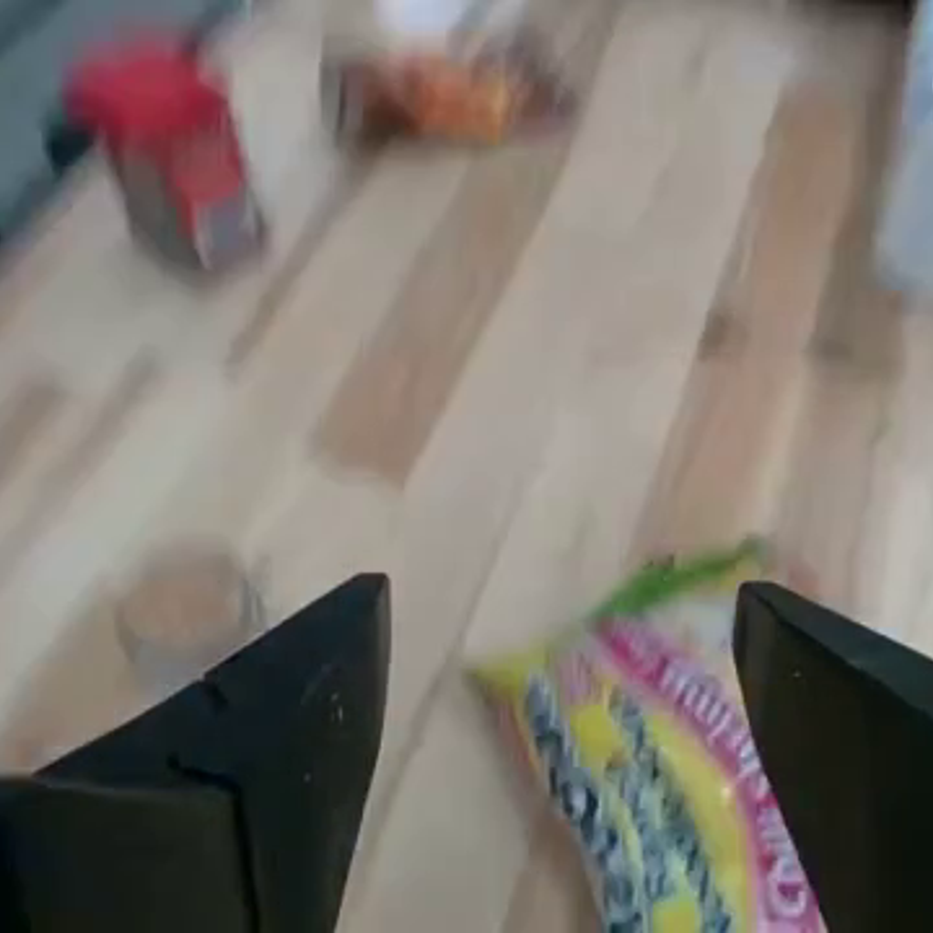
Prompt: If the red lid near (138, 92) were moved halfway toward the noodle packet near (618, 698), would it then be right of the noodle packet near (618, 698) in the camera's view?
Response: no

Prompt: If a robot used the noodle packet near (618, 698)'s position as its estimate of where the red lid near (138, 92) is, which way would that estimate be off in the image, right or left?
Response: right

